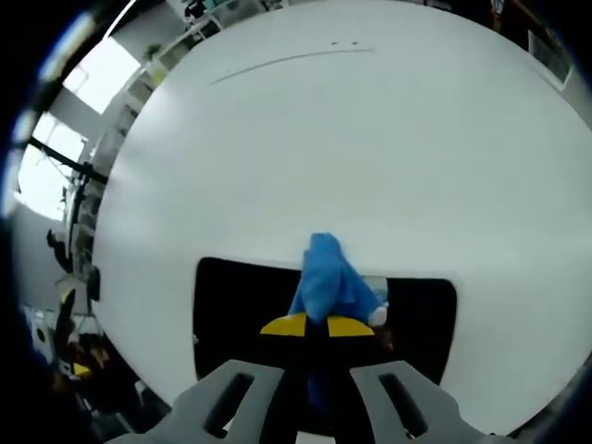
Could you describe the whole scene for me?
A gripper is over a large white table, with a crumpled blue cloth at its fingertips and a black area with rounded corners beneath it. Bright windows and a cluttered room can be seen around the edges of the wide, rounded view.
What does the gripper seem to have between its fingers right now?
A blue cloth
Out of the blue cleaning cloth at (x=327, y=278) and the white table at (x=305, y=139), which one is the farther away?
white table
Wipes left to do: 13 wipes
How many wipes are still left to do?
13 wipes
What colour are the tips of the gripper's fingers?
Yellow
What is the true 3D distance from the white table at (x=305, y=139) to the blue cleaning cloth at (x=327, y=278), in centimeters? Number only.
13.5
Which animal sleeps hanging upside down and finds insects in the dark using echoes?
Many bats sleep hanging upside down and use echoes to find insects in the dark.
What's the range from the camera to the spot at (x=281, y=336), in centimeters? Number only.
8.1
